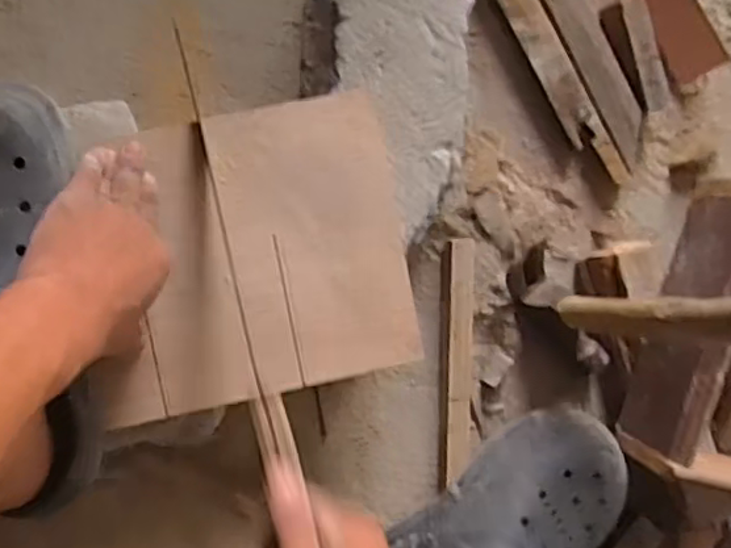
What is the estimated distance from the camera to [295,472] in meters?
0.407

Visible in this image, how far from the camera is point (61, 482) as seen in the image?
0.449m

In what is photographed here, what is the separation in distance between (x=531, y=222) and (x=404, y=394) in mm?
182

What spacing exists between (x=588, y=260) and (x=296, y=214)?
0.275m

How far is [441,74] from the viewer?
1.879ft

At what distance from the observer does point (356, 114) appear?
1.773ft

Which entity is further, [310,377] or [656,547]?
[656,547]

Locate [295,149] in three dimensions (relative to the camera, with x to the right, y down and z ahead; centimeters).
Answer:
(-5.2, -9.0, 53.4)

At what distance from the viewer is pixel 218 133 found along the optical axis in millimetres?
514

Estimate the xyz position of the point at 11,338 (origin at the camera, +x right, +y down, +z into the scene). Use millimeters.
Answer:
(-149, 27, 296)

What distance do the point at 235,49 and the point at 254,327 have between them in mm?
238

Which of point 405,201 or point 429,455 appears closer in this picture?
point 405,201

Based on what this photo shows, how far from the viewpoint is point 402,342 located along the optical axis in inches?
21.86

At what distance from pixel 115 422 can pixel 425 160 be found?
295mm

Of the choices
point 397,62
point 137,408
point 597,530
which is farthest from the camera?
point 597,530

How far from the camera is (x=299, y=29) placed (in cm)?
61.3

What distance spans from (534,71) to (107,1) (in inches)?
14.03

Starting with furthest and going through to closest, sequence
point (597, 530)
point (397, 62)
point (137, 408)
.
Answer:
point (597, 530) > point (397, 62) > point (137, 408)

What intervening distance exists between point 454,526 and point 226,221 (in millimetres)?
288

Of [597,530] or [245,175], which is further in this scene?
[597,530]

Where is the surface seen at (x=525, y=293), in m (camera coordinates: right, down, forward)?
(0.129, 0.016, 0.660)

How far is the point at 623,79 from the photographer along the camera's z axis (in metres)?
0.662

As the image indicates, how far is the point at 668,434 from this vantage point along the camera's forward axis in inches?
23.59
